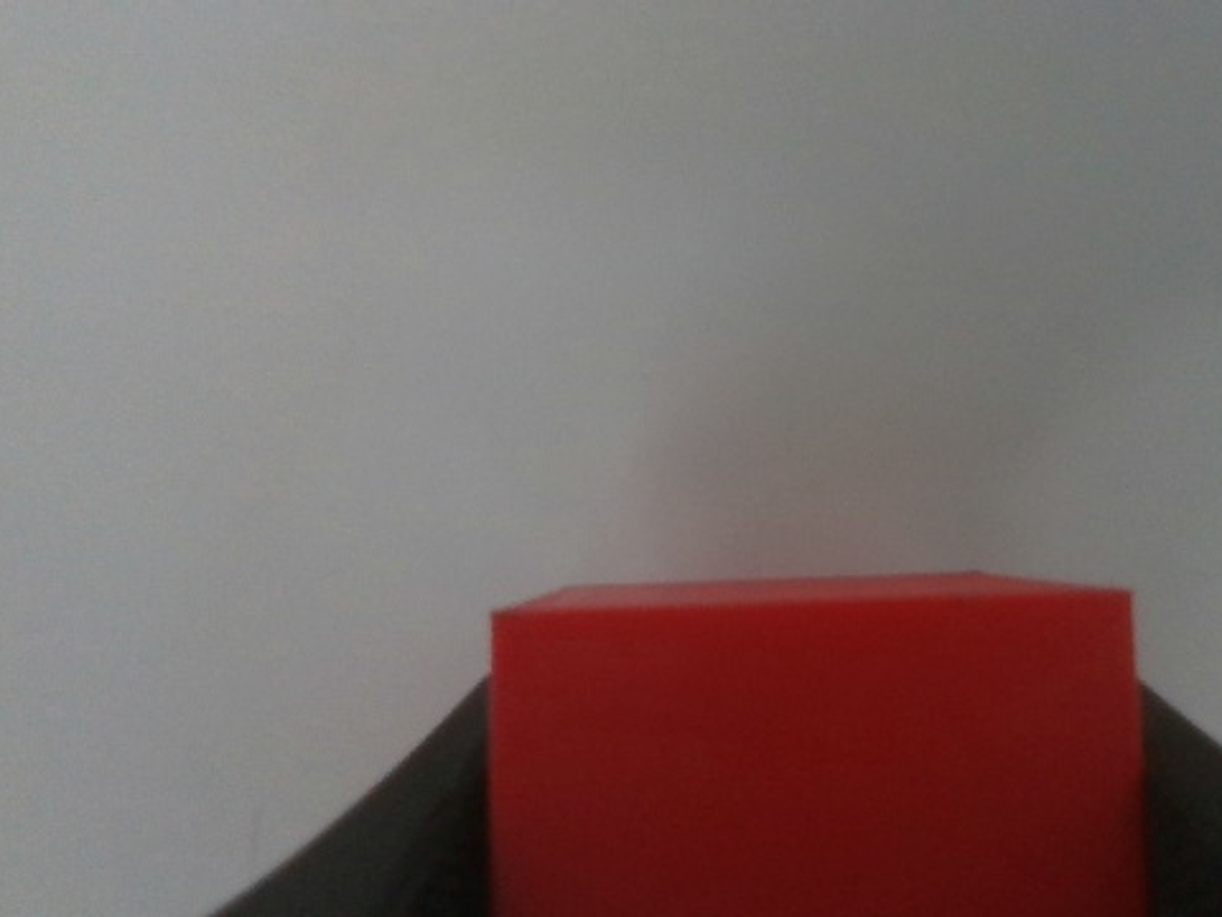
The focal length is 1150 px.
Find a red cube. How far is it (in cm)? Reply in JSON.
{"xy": [805, 747], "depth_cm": 9.0}
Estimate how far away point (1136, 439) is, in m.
0.169
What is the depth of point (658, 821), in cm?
9.0
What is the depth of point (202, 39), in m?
0.154
